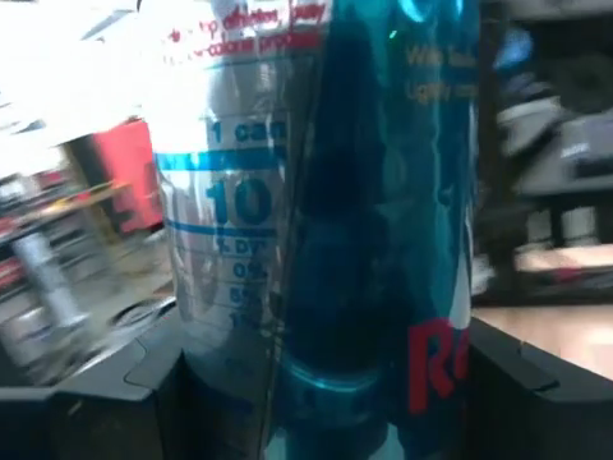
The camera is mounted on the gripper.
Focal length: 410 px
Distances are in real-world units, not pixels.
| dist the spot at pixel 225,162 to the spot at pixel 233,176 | 0.002 m |
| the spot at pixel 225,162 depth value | 0.060 m |
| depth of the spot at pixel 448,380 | 0.066 m |
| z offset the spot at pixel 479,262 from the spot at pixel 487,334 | 0.530 m |
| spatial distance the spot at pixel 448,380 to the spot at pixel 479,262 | 0.588 m |
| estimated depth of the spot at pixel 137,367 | 0.062 m |
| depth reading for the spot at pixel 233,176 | 0.060 m |
